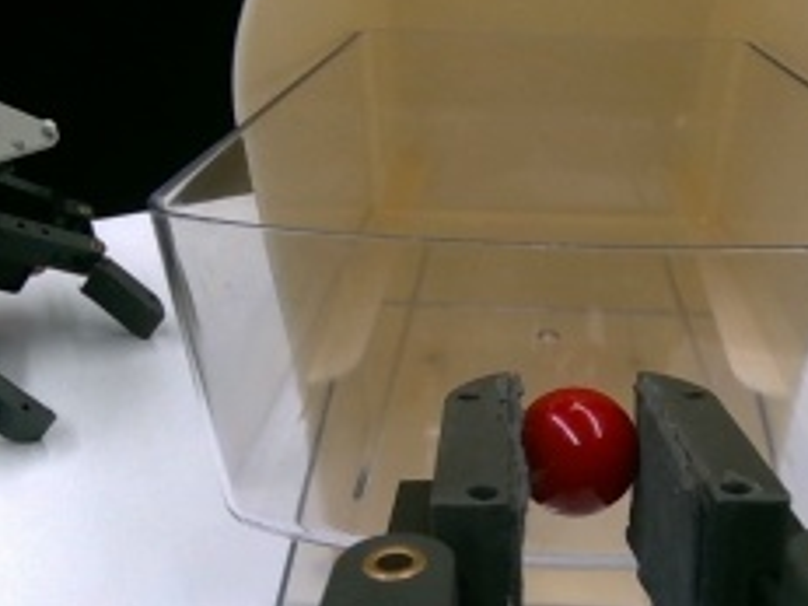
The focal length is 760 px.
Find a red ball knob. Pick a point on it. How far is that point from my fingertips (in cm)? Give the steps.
Where the fingertips would meet: pixel (569, 440), depth ≈ 11.2 cm
Red ball knob: pixel (578, 450), depth ≈ 10.3 cm
Ahead = object depth - fingertip depth = 10.3 - 11.2 = -0.9 cm
Right of the fingertips ≈ 0.1 cm
Down from the fingertips ≈ 0.1 cm
Straight-line distance = √(ahead² + right² + down²) = √((-0.9)² + 0.1² + 0.1²) = 0.9 cm
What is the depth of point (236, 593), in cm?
26.5
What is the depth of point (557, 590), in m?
0.248
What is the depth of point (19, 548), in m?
0.278
